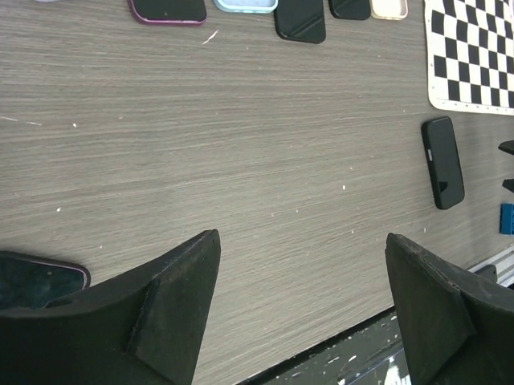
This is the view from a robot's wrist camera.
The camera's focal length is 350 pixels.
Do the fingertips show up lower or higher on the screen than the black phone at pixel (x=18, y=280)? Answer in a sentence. In the picture, the fingertips appear higher than the black phone at pixel (x=18, y=280).
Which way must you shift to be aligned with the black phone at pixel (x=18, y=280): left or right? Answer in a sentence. For alignment with the black phone at pixel (x=18, y=280), the direction of travel is left.
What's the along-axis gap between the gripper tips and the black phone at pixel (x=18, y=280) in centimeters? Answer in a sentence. The forward offset of the black phone at pixel (x=18, y=280) from the gripper's fingertips along the gripper's pointing direction is 3.8 cm.
